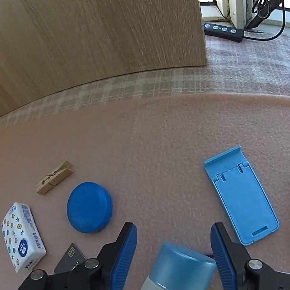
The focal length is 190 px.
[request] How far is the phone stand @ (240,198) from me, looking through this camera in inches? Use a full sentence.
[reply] The z-distance from the camera to the phone stand @ (240,198) is 5.1 in.
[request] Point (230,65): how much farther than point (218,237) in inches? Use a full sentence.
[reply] Along the viewing axis, point (230,65) lies beyond point (218,237) by 4.5 in.
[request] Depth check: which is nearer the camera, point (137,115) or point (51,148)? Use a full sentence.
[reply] Of point (137,115) and point (51,148), nearest the camera position is point (137,115).
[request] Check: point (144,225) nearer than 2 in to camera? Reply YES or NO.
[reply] NO
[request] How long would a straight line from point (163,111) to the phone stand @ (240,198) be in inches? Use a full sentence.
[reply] The 3D distance between point (163,111) and the phone stand @ (240,198) comes to 4.5 in.
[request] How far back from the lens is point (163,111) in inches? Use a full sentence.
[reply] From the viewpoint of this photo, point (163,111) is 7.8 in away.
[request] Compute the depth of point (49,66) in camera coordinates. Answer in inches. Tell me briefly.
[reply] In camera coordinates, point (49,66) has a depth of 10.1 in.
